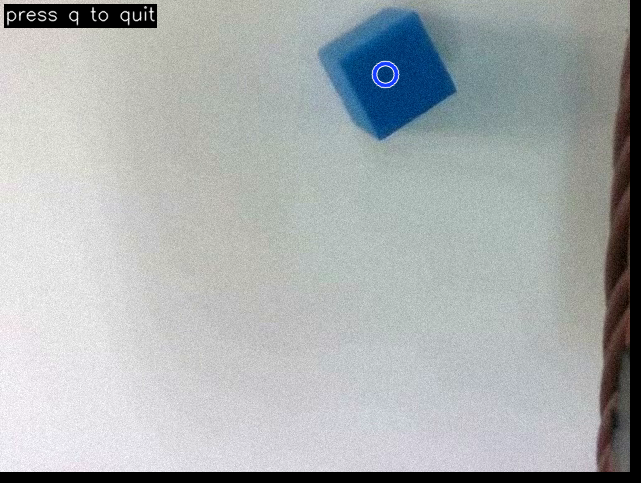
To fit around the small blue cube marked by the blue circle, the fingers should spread 4 cm.
